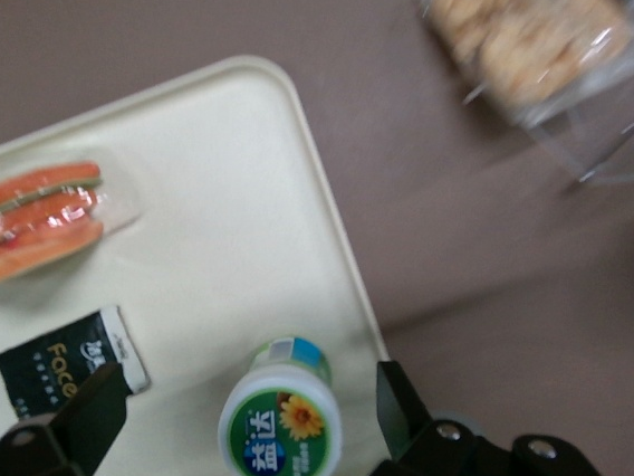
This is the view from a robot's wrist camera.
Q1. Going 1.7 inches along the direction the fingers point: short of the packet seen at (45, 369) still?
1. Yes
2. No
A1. 1

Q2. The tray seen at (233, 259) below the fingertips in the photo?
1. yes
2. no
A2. 2

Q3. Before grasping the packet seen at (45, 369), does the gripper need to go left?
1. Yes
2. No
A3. 1

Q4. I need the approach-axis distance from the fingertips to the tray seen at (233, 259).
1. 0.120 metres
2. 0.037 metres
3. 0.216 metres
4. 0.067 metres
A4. 1

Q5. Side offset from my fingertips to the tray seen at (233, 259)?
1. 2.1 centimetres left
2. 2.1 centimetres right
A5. 1

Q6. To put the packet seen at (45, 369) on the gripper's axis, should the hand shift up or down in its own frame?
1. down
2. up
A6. 1

